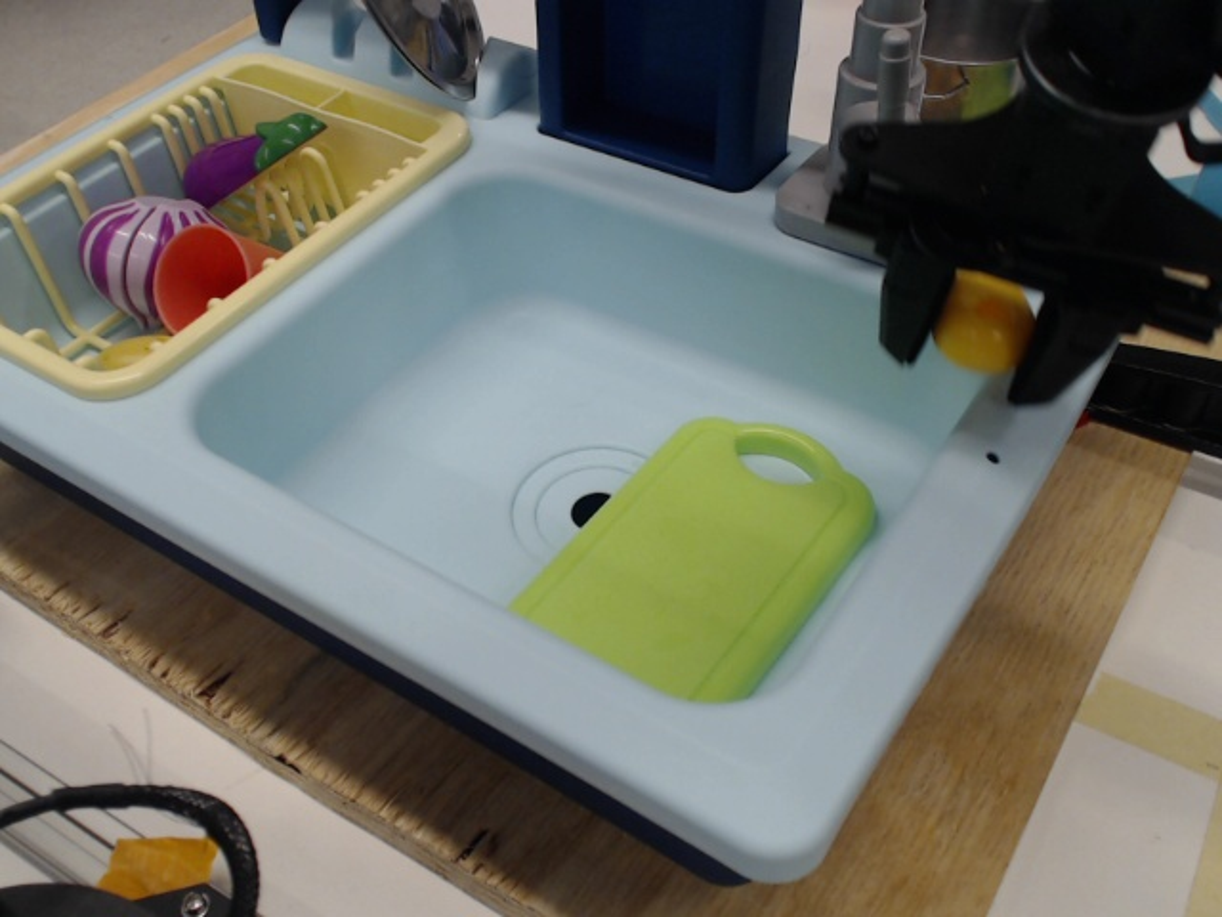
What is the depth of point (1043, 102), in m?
0.24
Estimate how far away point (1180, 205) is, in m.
0.28
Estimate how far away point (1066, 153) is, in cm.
25.3
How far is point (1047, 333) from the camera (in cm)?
32.3
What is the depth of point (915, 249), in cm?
29.2
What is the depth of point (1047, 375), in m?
0.31
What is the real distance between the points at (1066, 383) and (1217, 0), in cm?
11.5
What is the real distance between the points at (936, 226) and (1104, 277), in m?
0.04
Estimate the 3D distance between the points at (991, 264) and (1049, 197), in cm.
3.5
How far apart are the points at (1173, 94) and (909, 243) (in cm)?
7.2
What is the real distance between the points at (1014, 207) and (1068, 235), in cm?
1.4
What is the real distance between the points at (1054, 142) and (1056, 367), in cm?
7.4
